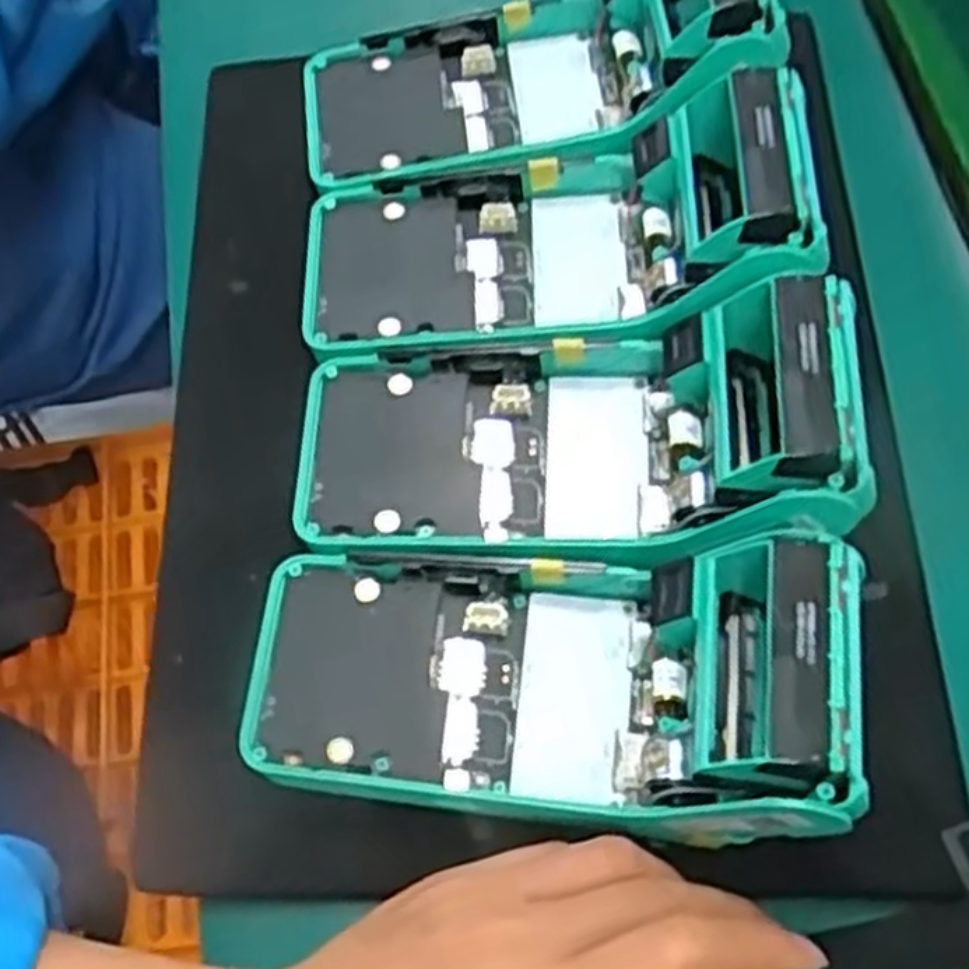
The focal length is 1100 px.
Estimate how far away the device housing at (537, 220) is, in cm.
37.4
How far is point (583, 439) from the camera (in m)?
0.310
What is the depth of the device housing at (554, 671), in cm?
31.2
